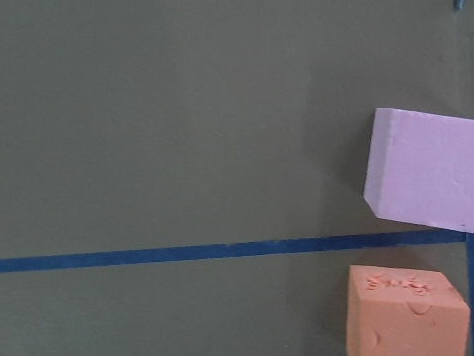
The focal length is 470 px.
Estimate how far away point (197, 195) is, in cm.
31.7
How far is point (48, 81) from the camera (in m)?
0.31
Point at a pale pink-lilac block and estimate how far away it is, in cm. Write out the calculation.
Position in the image: (434, 174)
Edges: (426, 225), (443, 116)
Size in pixels = √((443 - 426)² + (225 - 116)²) = 110 px
Real size ≈ 5.9 cm
Distance = focal length × real size / size in pixels = 470 × 5.9 / 110 = 25.2 cm
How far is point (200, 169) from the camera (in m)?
0.32
